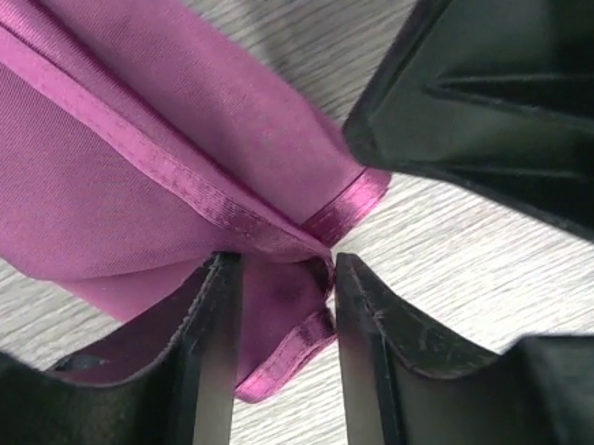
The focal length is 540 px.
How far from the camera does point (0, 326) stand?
0.175 meters

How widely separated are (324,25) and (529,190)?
0.257ft

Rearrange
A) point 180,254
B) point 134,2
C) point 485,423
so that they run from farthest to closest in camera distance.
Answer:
point 180,254 → point 134,2 → point 485,423

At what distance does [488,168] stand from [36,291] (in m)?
0.141

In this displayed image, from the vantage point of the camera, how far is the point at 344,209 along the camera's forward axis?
150mm

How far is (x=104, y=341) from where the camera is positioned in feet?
0.286

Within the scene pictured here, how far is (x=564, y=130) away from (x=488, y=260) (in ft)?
0.339

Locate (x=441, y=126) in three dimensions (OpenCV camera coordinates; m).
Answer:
(0.028, -0.019, 0.104)

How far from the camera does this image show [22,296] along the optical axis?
0.563 ft

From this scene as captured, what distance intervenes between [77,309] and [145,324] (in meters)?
0.091

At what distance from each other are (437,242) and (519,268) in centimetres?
3.2

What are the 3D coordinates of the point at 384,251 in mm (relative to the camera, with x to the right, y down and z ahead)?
(29, 10, 177)

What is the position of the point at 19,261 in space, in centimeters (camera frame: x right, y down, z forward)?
(-7.9, 1.1, 15.3)

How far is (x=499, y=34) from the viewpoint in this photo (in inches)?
3.18

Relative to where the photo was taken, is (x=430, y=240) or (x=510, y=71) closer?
(x=510, y=71)

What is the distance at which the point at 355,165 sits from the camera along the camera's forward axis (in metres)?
0.145

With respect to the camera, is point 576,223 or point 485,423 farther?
point 576,223

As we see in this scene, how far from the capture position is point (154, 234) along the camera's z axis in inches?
5.93

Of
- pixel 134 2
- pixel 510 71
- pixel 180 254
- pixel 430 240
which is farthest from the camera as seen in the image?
pixel 430 240

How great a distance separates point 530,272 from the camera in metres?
0.185

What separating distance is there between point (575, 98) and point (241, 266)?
0.089m

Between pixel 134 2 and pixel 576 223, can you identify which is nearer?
pixel 576 223

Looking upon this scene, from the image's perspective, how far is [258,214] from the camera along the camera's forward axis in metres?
0.144
